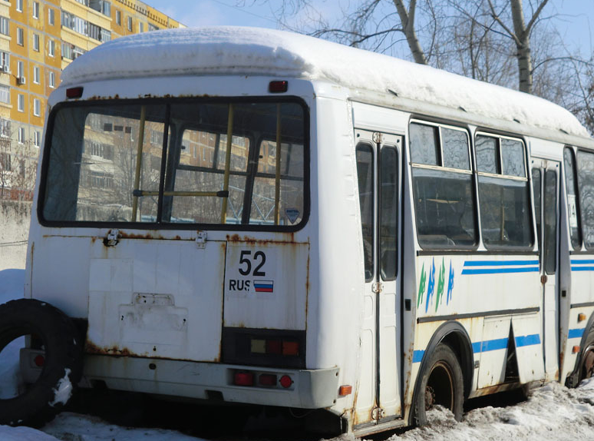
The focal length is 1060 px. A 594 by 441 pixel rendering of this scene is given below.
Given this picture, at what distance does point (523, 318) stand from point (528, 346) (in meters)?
0.36

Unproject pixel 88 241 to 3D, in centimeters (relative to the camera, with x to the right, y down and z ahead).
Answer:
(-160, 16, 814)

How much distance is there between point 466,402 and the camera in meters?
11.5

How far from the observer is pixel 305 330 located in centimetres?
739

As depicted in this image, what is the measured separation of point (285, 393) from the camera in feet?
24.2

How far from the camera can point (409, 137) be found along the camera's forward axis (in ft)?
28.9

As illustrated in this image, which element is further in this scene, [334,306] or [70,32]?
[70,32]

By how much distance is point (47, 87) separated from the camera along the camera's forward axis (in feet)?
250

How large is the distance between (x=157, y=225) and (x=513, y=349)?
14.0ft

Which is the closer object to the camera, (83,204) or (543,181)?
(83,204)

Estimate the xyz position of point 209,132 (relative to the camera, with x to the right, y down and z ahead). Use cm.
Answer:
(-66, -66, 798)

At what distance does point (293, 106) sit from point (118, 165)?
4.81 feet

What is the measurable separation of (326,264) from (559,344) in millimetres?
5110

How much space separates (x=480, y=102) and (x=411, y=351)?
2.89 metres

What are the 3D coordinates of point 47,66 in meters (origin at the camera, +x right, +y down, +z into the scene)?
(-17.78, -10.95, 75.83)

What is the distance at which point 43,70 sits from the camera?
75.2m

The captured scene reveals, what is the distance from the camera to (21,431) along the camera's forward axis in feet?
25.0

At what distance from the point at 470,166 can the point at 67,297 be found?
12.8 ft

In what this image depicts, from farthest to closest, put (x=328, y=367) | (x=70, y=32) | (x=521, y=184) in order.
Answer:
(x=70, y=32) > (x=521, y=184) > (x=328, y=367)

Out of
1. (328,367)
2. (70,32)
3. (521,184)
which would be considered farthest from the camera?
(70,32)

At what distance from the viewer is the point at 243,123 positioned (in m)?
7.80

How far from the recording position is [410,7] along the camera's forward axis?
24139mm

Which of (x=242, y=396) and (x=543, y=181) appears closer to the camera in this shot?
(x=242, y=396)
